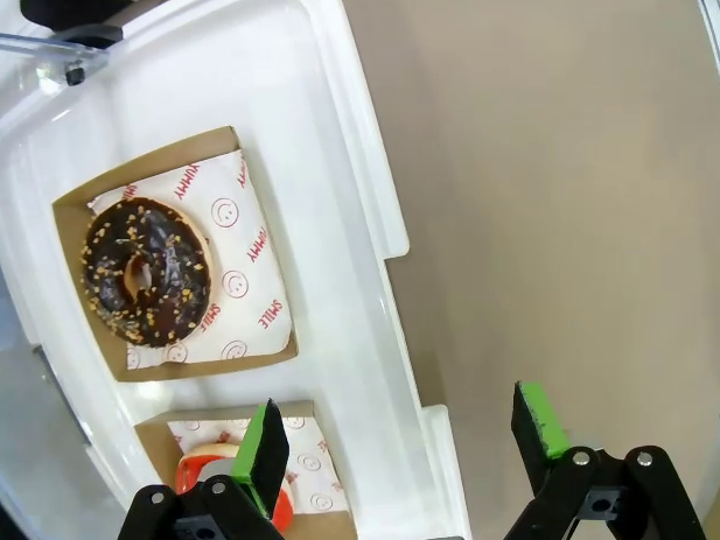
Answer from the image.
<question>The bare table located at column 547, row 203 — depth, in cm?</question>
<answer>23.1 centimetres</answer>
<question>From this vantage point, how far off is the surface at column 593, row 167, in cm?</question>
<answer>22.3 centimetres</answer>
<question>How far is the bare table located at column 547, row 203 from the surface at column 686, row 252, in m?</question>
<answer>0.117 metres</answer>
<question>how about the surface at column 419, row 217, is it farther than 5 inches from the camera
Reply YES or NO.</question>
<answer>YES</answer>
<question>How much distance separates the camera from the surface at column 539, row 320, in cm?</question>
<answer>25.0 centimetres</answer>
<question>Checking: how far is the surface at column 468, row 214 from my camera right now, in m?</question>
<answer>0.237 metres</answer>
